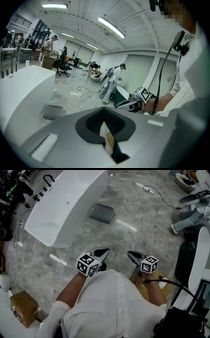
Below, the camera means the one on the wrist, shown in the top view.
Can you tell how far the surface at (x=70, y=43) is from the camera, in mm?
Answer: 3590 millimetres
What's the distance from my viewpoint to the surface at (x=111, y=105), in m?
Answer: 1.655 metres
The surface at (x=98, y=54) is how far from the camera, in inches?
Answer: 190.4 inches
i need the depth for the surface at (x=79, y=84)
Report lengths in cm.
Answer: 202.8 centimetres
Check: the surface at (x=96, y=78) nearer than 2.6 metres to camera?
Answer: nope
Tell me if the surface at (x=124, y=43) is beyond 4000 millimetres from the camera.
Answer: nope
